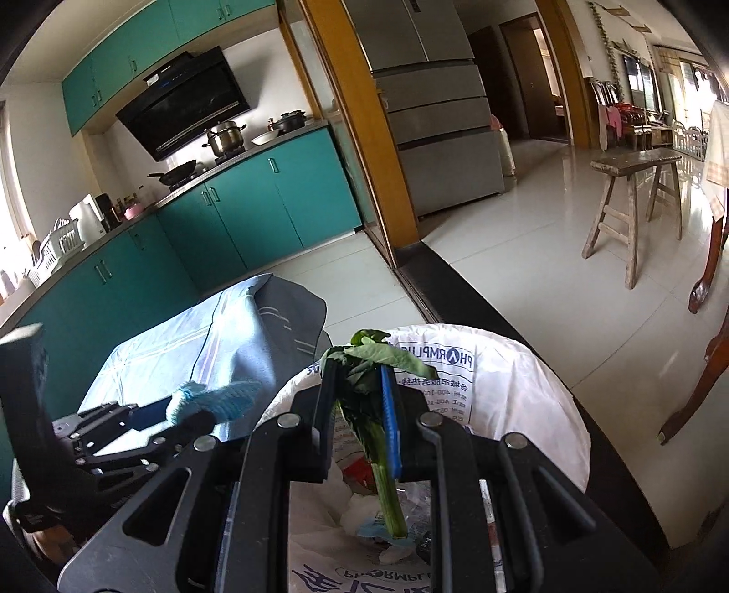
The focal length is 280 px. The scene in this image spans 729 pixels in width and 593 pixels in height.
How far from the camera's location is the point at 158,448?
4.54 inches

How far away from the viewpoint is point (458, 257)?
1.28 metres

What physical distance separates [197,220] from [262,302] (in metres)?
1.59

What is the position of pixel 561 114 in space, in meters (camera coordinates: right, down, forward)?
(3.272, -2.963, 2.959)

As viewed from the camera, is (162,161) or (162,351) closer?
(162,351)

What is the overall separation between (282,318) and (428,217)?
155.7cm

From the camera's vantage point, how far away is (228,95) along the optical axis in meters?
1.50

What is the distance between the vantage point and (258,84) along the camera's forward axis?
162.6cm

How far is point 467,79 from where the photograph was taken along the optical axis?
1290 mm

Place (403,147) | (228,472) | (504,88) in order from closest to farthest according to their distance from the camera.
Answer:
1. (228,472)
2. (403,147)
3. (504,88)

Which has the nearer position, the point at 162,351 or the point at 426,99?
the point at 162,351

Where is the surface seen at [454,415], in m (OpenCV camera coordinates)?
(0.117, 0.149, 0.314)

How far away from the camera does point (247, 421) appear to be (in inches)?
9.56

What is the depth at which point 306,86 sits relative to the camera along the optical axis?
1640 millimetres

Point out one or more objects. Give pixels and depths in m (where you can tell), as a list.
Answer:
- wooden stool (635,161)
- wilted green leafy vegetable stalk (378,460): 0.102 m

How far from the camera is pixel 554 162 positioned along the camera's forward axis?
2.13m

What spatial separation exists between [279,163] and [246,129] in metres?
0.66

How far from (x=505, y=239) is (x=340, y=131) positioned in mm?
1039
